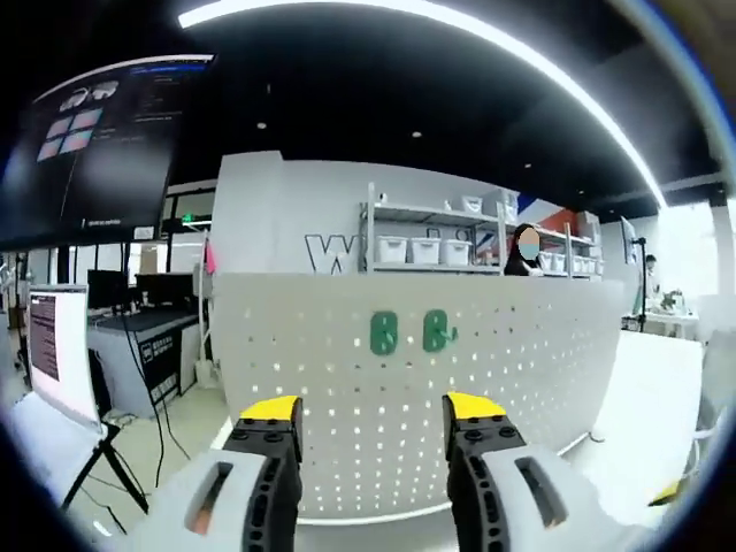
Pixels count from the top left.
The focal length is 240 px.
Question: Has the spot at pixel (266,269) got more than 1 m of space between it and the camera? Yes or no?
Answer: yes

Question: what is distance of the spot at pixel (512,358) to the camera
Give it in m.
Answer: 0.25

Question: Is the spot at pixel (294,204) farther from the camera than the spot at pixel (239,283), or is it the other way around?
Answer: spot at pixel (294,204)

Question: What's the z-distance of the spot at pixel (350,176) from the camera? Give it in m.
Answer: 2.72

Question: Tell me how far it is between the spot at pixel (294,204) and the spot at pixel (512,358). Give it in m.
Answer: 2.73

Question: how much farther is the spot at pixel (277,175) compared to the spot at pixel (376,459)
Give it in m.
Answer: 2.27

Question: Estimate the real-world distance between the spot at pixel (277,175) and the spot at pixel (239,283). Give it in m.
Answer: 2.79

Question: I'd like to know the distance between the spot at pixel (350,176) and the spot at pixel (266,269). Give it in m.
Answer: 1.46

